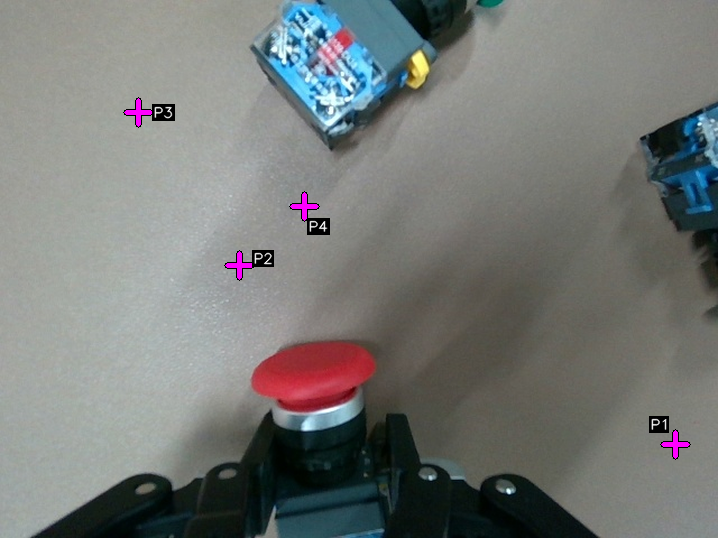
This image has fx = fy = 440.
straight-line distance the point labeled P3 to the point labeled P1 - 9 in.
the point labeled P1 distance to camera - 7 in.
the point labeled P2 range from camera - 6 in.
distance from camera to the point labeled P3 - 6 in.
